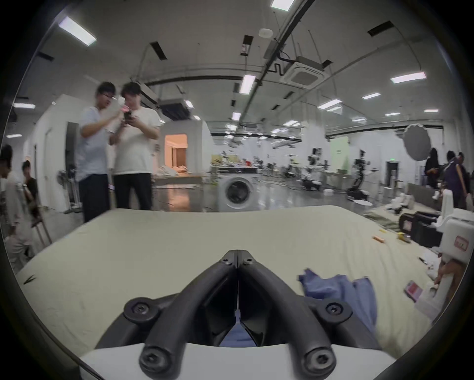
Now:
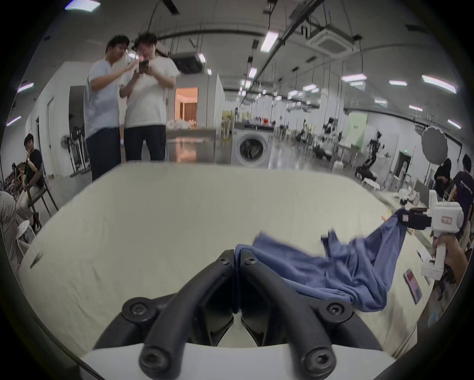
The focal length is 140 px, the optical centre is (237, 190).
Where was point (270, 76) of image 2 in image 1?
[253, 117]
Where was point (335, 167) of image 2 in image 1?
[326, 195]
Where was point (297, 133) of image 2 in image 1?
[285, 169]
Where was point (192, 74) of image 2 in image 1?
[180, 121]
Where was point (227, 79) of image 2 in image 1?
[213, 123]
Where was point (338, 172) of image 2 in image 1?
[329, 200]
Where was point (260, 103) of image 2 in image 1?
[247, 144]
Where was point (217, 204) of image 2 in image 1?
[194, 254]
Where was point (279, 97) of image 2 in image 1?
[264, 136]
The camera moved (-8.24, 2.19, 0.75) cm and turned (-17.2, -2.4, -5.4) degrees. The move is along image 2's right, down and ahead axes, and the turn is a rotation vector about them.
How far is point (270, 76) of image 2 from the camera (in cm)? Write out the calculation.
Same point in image 1: (253, 117)
Lens distortion: too large to triangulate
Depth ≈ 572.1 cm
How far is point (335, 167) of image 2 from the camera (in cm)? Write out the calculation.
Same point in image 1: (326, 195)
Lens distortion: too large to triangulate
Depth ≈ 360.8 cm
